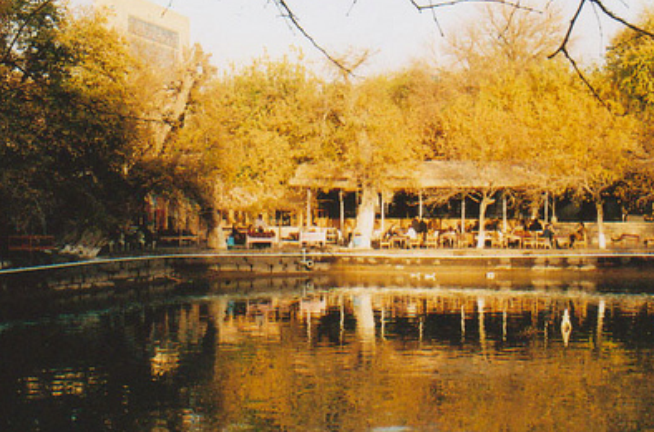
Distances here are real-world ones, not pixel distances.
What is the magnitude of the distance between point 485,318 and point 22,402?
10643 mm

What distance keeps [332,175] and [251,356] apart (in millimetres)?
25069

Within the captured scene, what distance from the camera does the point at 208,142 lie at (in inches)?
1348

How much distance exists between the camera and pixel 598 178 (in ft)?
118

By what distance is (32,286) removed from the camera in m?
22.8

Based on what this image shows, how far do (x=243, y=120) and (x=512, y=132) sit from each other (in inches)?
480

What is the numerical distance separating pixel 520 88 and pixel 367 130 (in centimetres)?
770

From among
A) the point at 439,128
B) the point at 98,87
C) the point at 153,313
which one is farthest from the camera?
the point at 439,128

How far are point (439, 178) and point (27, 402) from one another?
29424mm

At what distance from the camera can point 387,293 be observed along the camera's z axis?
24.6m

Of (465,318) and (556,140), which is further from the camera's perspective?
(556,140)

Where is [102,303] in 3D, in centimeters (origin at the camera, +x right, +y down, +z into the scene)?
(-578, 225, 2307)

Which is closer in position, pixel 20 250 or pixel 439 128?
pixel 20 250

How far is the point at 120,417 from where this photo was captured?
10.0 meters

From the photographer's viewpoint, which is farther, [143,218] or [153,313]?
[143,218]

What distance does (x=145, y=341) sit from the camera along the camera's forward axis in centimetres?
1617

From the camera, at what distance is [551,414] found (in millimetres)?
9673

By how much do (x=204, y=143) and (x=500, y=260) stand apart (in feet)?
39.8

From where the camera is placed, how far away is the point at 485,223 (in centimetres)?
4271

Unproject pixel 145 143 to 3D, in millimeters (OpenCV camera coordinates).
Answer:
(-6526, -2605, 32164)

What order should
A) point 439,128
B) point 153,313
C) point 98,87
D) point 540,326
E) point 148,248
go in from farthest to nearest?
point 439,128
point 148,248
point 98,87
point 153,313
point 540,326

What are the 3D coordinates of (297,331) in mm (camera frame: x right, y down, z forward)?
(-558, 2250, 17092)

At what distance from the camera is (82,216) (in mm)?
27940
